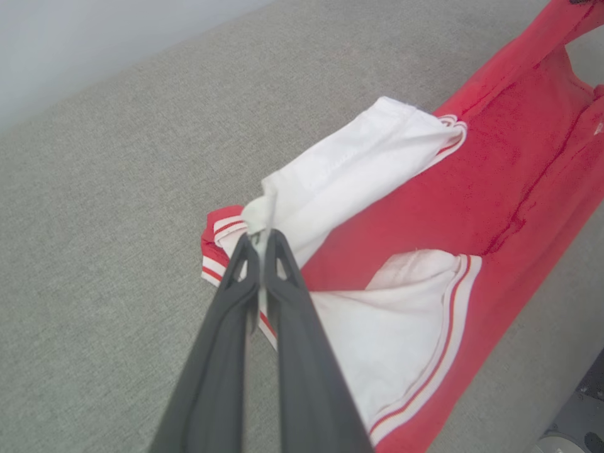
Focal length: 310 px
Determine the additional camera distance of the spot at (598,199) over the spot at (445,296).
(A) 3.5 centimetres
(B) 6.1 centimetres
(B)
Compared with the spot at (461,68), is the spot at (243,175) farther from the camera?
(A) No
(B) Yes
(A)
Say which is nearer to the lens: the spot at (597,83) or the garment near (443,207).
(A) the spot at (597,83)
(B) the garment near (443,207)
(B)
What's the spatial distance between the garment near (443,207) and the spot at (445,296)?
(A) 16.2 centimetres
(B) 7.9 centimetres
(B)
